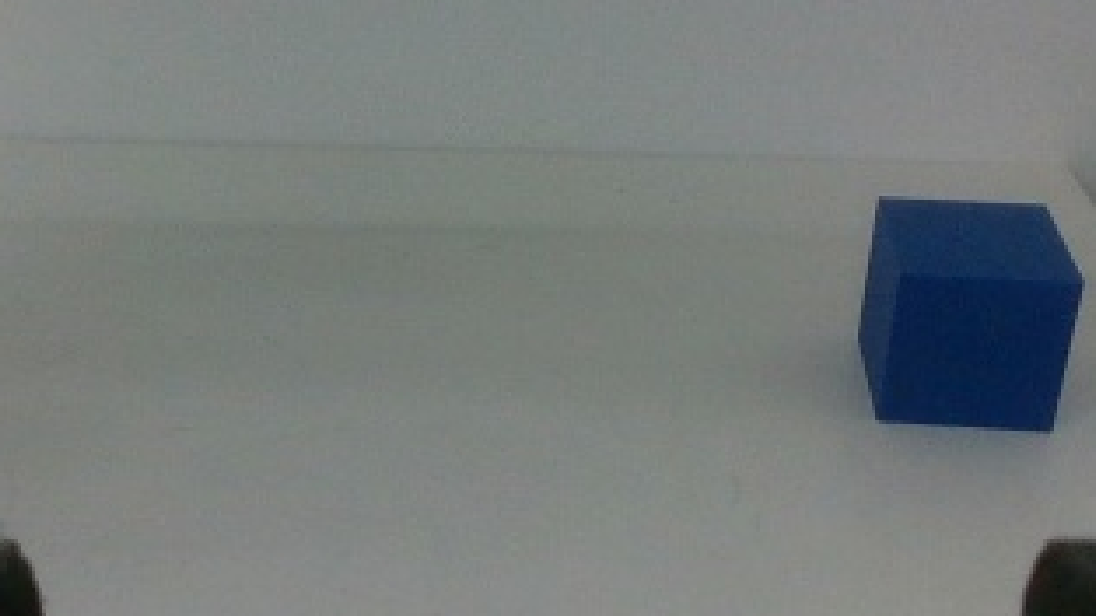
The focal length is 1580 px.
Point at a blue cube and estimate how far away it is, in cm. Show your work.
Location: (971, 274)
Opposite edges: (963, 426), (976, 206)
Size in the image = √((976 − 963)² + (426 − 206)²) = 220 px
Actual size ≈ 6.7 cm
Distance from the camera = focal length × actual size / size in the image = 1580 × 6.7 / 220 = 48.1 cm
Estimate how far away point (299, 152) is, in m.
0.654
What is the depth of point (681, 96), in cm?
64.6
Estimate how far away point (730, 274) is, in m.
0.563
